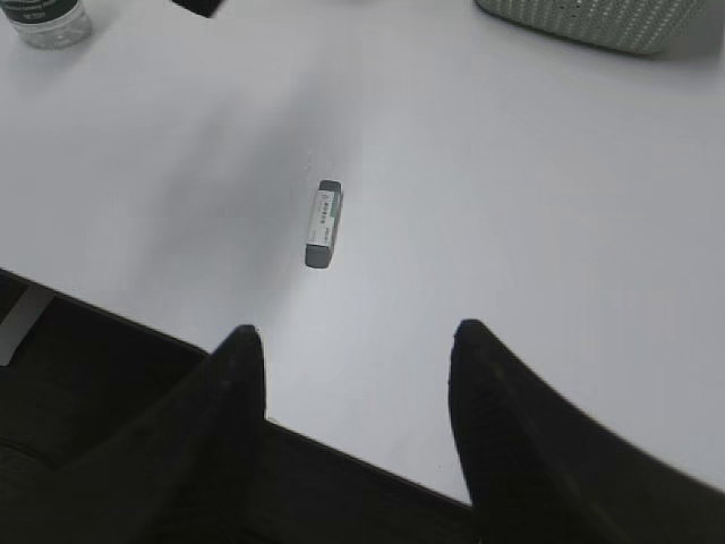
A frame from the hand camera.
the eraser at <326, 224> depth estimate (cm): 35.8
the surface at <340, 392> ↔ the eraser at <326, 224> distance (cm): 10.7
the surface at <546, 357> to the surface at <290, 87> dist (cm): 27.0
